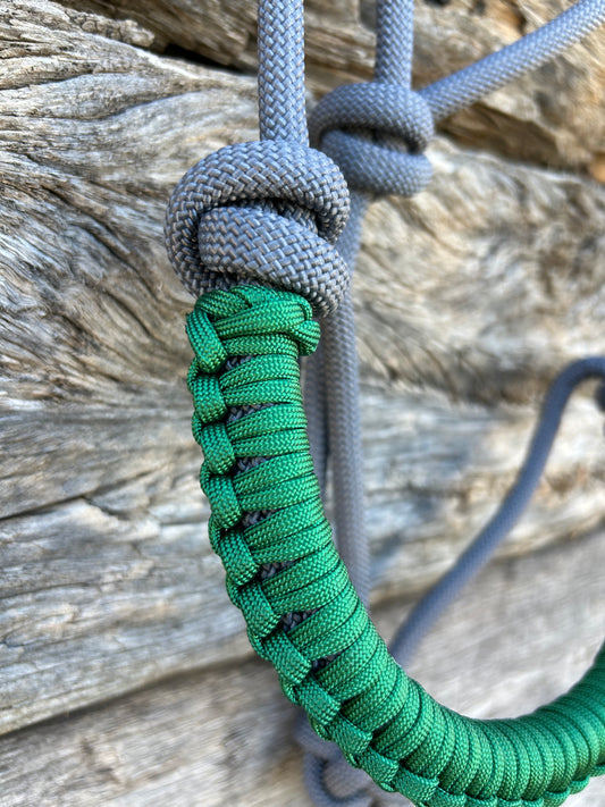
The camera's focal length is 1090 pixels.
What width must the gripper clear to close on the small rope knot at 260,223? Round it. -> 1 in
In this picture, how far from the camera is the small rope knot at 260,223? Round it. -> 6 in
